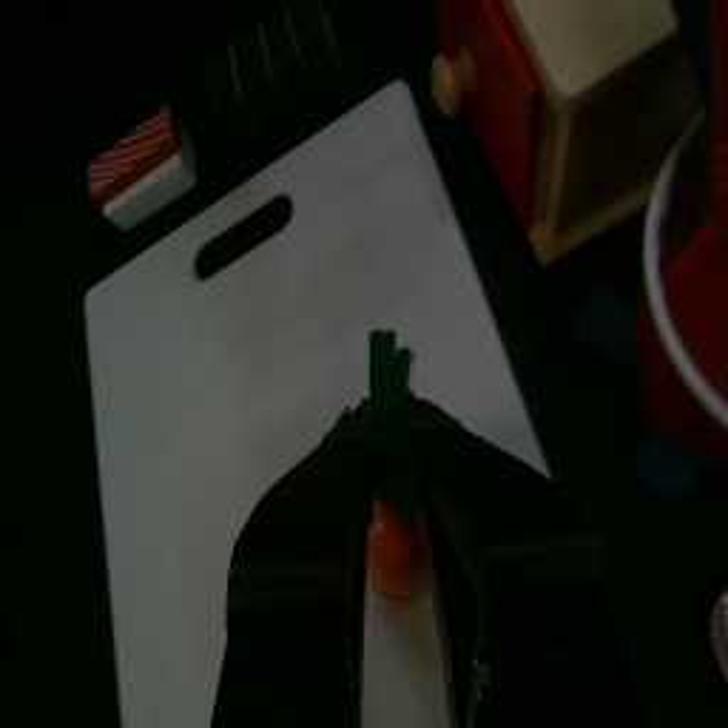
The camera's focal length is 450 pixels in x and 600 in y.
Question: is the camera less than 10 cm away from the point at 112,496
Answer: no

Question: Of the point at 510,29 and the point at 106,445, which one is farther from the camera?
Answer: I think the point at 106,445.

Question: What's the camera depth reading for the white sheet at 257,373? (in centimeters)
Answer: Depth: 29.3 cm.

